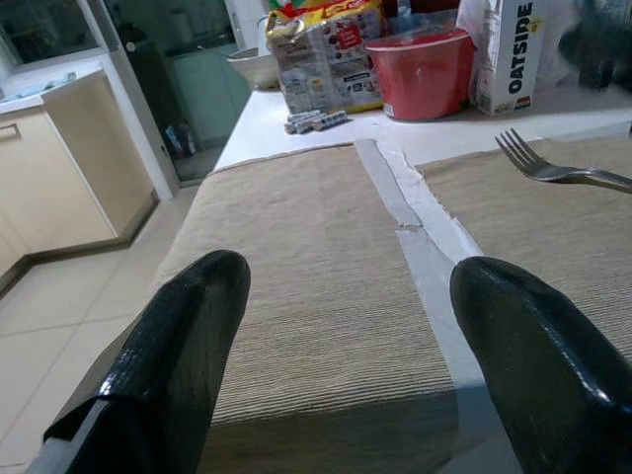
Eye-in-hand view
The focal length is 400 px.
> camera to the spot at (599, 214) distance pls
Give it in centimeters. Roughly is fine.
25 centimetres.
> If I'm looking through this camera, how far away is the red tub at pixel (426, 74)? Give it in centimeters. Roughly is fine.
Around 42 centimetres.
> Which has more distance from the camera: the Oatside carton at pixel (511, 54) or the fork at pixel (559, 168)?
The Oatside carton.
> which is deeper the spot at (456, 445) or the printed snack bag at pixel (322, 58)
Looks like the printed snack bag at pixel (322, 58).
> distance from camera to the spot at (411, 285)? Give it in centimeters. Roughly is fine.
About 23 centimetres.
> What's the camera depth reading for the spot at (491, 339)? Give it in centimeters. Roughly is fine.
It's about 9 centimetres away.
